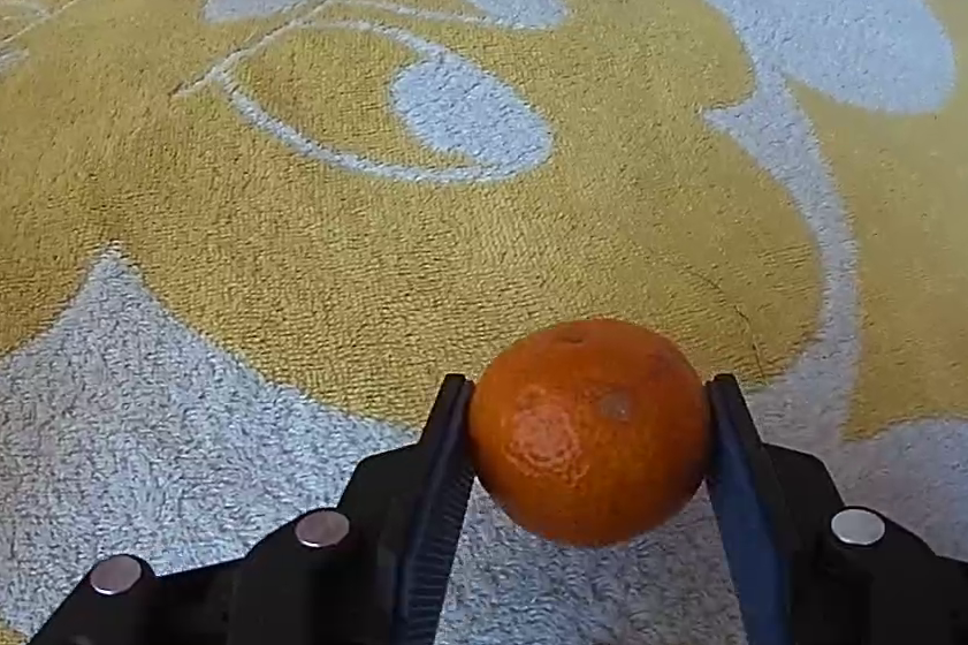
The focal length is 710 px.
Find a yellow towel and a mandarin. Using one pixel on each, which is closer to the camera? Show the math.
Yellow towel: pixel (478, 271), depth ≈ 17.8 cm
Mandarin: pixel (589, 434), depth ≈ 10.1 cm
Comparison: 10.1 < 17.8
Answer: mandarin
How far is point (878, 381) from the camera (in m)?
0.170
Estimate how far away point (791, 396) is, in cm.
16.4
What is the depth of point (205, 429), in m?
0.136
